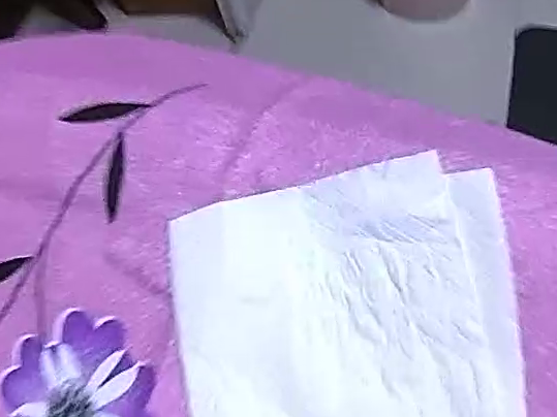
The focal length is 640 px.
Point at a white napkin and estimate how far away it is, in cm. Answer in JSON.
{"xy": [345, 312], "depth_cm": 16.5}
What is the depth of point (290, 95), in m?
0.208
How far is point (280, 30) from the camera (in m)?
1.242
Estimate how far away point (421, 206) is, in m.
0.165
